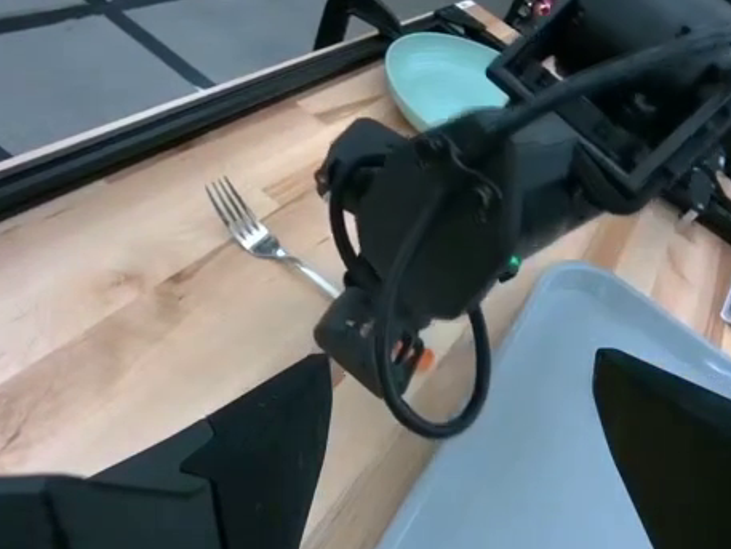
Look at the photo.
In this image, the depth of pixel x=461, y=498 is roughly 12.5 in.
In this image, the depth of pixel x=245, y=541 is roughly 2.7 in.
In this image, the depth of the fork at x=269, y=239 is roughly 15.9 in.
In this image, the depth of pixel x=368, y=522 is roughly 11.7 in.
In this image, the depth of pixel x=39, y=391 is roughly 11.5 in.
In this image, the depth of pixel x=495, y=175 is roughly 6.6 in.
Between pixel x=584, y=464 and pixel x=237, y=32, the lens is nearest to pixel x=584, y=464.
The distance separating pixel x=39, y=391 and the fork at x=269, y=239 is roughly 6.9 in.
